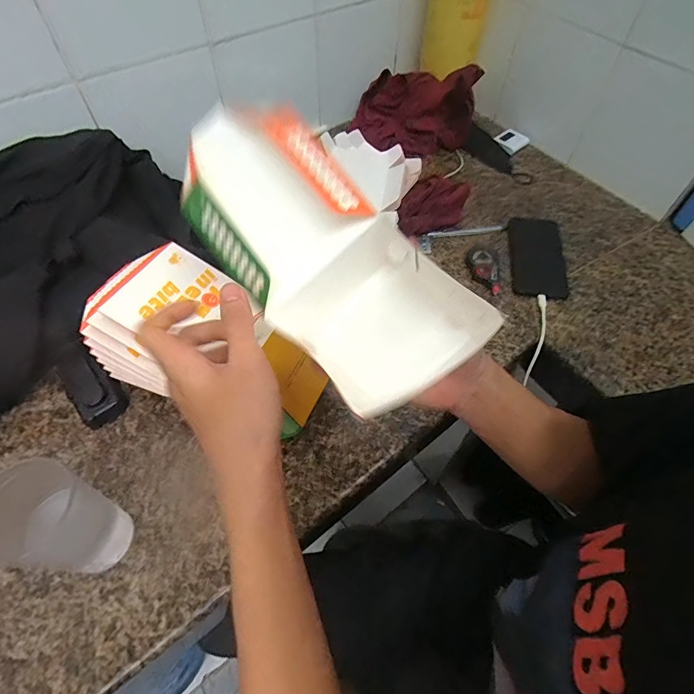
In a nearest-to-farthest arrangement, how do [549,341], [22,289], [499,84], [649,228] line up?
[22,289] < [549,341] < [649,228] < [499,84]

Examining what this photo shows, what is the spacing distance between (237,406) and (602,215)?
718 millimetres

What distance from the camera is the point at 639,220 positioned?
671mm

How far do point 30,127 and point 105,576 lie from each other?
1.910 ft

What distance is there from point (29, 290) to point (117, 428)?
19.1 cm

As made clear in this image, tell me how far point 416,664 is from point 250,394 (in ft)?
1.383

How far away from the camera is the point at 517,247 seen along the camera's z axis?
25.12 inches

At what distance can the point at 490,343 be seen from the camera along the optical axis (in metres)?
0.550

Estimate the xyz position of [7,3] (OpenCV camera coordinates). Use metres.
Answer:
(-0.394, -0.399, 0.475)

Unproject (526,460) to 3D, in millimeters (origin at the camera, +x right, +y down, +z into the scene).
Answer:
(172, 109, 393)

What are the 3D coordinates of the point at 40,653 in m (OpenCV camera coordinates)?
(-0.268, 0.268, 0.357)

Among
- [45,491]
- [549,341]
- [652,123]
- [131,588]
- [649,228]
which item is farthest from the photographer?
[652,123]

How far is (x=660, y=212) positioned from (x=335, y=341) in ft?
3.936

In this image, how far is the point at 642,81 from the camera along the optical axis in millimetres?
671

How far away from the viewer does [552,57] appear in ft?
2.442

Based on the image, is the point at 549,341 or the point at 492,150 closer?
the point at 549,341

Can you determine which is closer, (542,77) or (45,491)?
(45,491)

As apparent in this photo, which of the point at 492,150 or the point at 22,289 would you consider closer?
the point at 22,289

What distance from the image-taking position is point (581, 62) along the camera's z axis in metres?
0.718

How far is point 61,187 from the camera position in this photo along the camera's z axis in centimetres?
49.9

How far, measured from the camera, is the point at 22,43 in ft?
1.655

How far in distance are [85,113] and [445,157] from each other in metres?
0.603

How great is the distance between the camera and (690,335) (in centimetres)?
55.0
